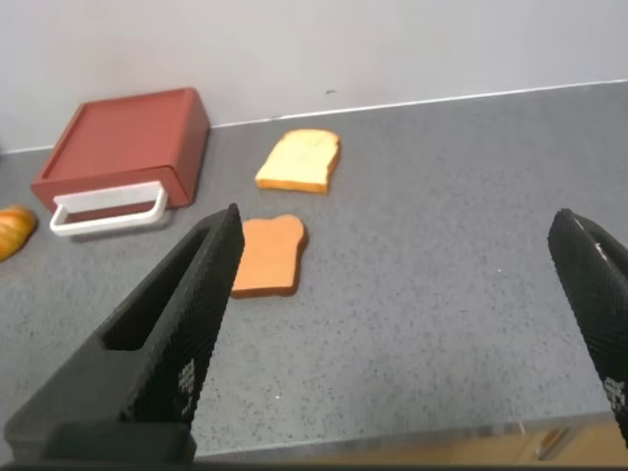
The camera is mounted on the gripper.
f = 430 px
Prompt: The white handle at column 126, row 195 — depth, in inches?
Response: about 23.3 inches

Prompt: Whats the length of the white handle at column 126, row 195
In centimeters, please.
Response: about 15.7 centimeters

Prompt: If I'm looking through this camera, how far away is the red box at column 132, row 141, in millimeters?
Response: about 628 millimeters

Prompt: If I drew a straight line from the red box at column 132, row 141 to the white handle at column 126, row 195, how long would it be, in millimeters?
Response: about 91 millimeters

